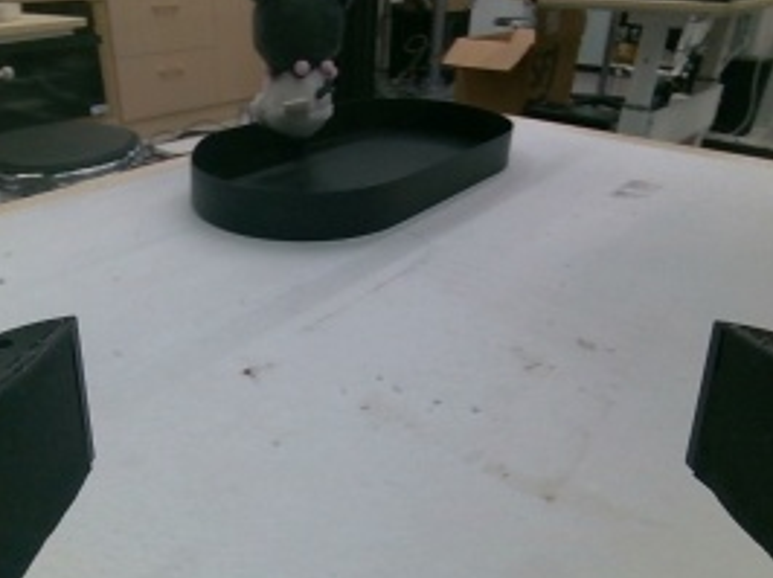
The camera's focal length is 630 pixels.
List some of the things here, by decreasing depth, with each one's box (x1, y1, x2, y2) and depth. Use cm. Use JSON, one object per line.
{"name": "wooden drawer cabinet", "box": [119, 49, 218, 122], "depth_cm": 286.9}
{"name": "cardboard box", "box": [442, 9, 584, 113], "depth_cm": 211.2}
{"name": "black oval tray", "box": [192, 99, 511, 241], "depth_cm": 50.3}

